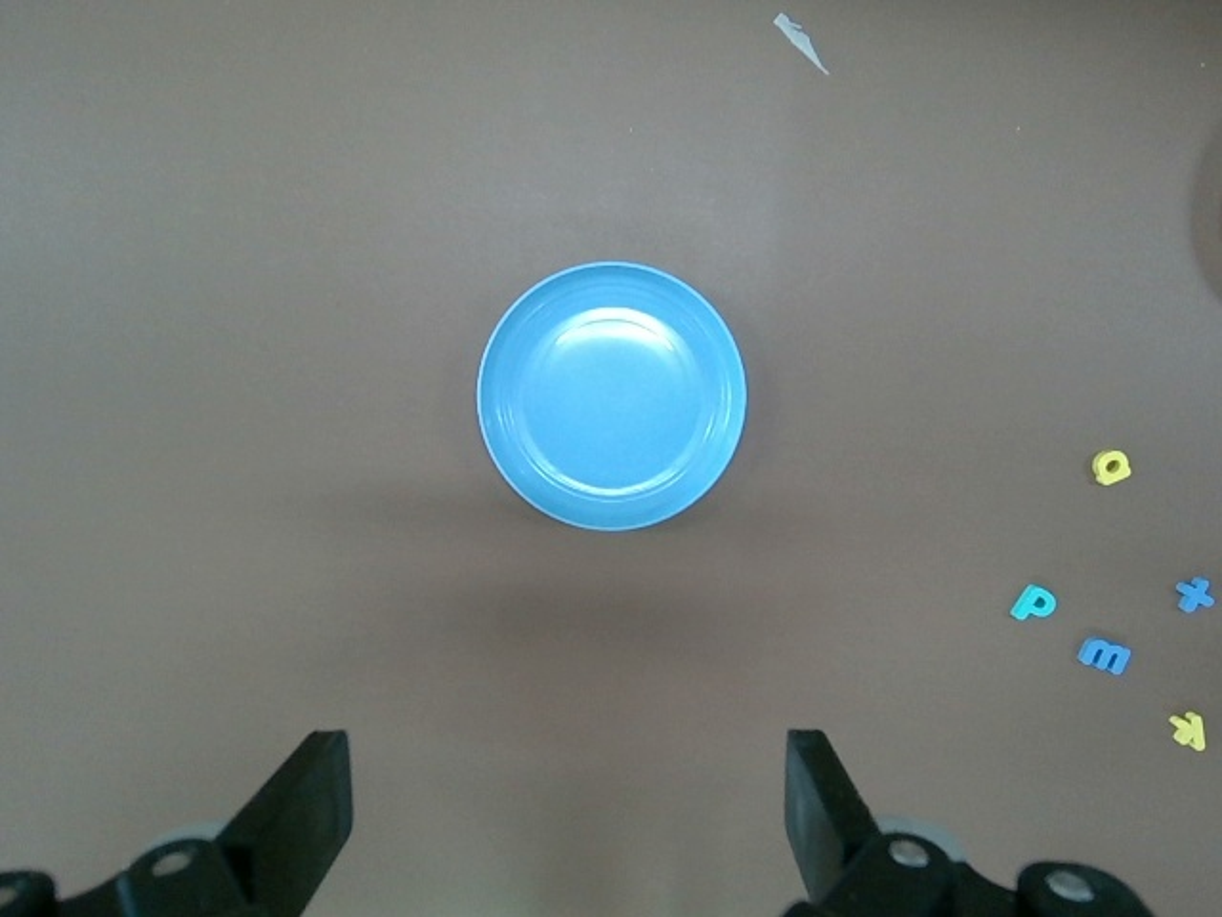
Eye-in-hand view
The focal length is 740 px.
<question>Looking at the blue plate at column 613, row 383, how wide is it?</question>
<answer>196 mm</answer>
